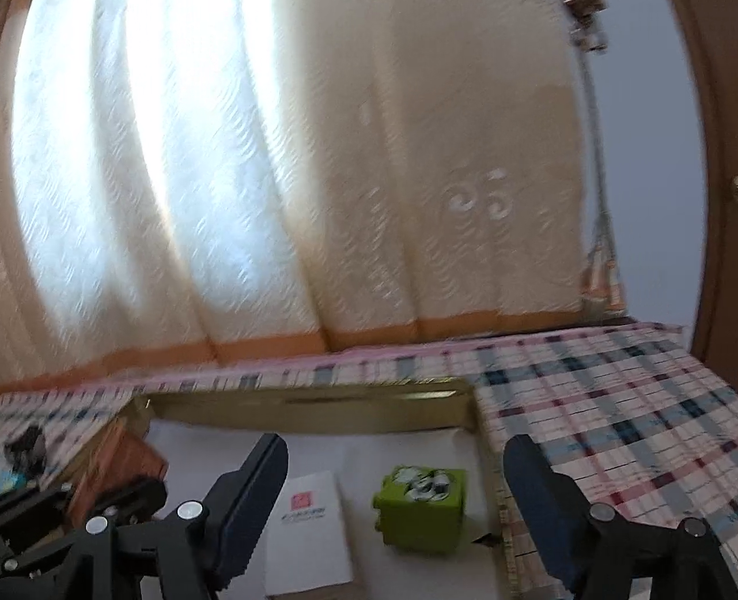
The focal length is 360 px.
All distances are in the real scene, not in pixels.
Straight-line distance, the spot at pixel [235, 196] to the spot at pixel [219, 105]: 100 millimetres.
The vector from the spot at pixel [519, 403] to the spot at pixel [230, 313] has a length of 317 millimetres.
The camera is separated from the spot at pixel [230, 313] by 386 millimetres.
The distance separating the spot at pixel [305, 200] and the spot at pixel [448, 551] is roughly 327 millimetres.
